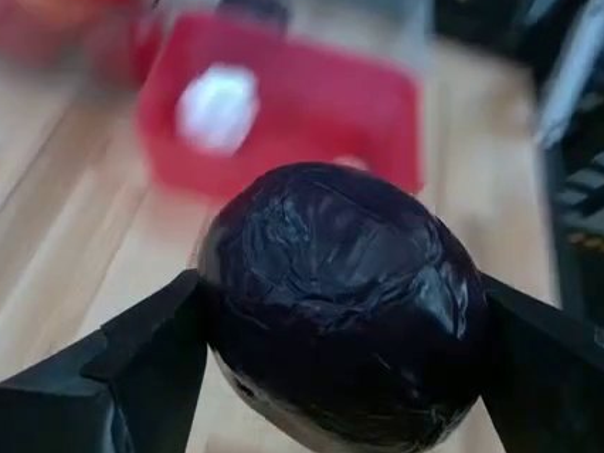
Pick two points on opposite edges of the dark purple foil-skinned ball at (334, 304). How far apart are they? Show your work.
Physical span: about 5.9 cm
Endpoints: (221, 213), (467, 410)
Span in pixels = sqrt((467 - 221)^2 + (410 - 213)^2) = 315 px
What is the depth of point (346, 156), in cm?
37.8
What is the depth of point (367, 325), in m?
0.08
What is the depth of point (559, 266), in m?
0.37
